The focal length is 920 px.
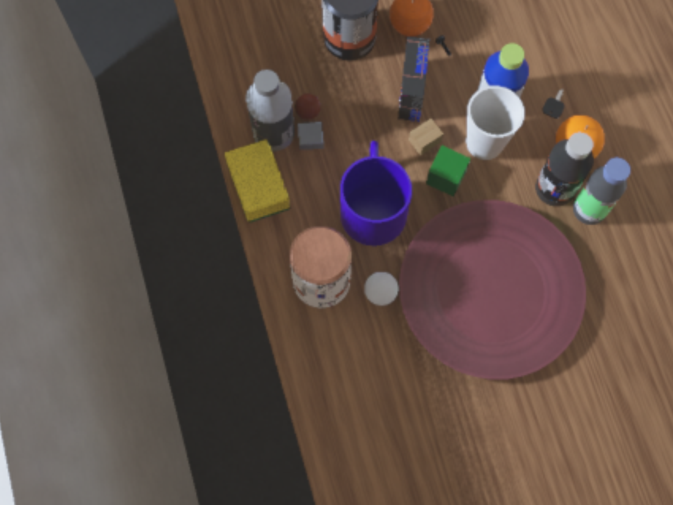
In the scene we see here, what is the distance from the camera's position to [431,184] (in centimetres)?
124.1

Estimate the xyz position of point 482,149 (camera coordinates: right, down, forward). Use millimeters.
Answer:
(194, -137, 1225)

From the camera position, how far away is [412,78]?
4.007 feet

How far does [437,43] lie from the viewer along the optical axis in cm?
131.6

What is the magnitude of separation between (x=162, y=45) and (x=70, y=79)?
1.691ft

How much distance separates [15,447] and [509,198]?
2.317 feet

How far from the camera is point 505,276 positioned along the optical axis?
1.20 m

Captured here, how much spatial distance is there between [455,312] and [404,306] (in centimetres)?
6.8

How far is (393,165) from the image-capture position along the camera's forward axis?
3.837ft

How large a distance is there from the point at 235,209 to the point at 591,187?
1.522 feet

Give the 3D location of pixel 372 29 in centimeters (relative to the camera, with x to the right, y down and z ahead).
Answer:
(5.0, -30.2, 126.0)

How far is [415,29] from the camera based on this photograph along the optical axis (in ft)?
4.22

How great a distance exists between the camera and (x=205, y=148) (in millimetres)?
2278

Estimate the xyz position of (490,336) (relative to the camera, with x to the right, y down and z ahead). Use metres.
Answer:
(0.198, 0.108, 1.175)

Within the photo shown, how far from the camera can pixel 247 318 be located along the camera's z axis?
7.005ft

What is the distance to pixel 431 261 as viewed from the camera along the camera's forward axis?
120.2 cm

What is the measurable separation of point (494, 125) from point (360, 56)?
8.36 inches
